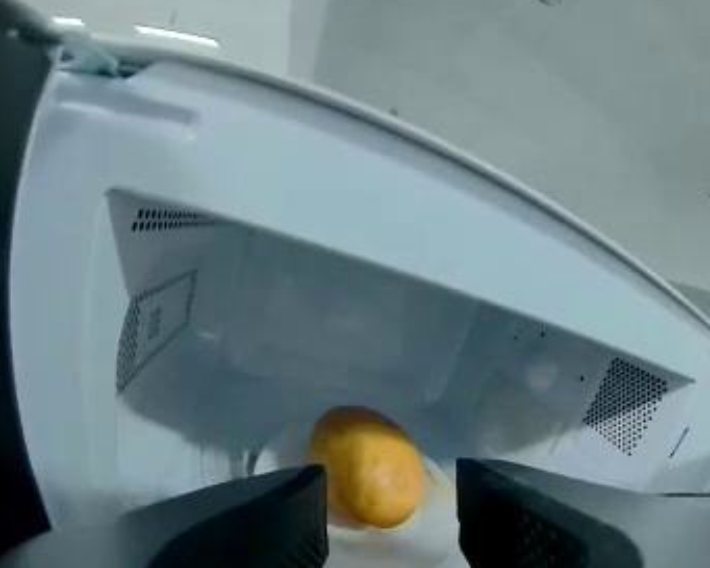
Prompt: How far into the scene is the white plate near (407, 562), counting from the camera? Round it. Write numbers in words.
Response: Fifteen centimetres.

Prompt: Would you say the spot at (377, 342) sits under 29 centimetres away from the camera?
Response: No.

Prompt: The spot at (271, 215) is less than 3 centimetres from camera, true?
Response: No.

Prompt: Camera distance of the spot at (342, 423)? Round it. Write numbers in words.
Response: Eighteen centimetres.

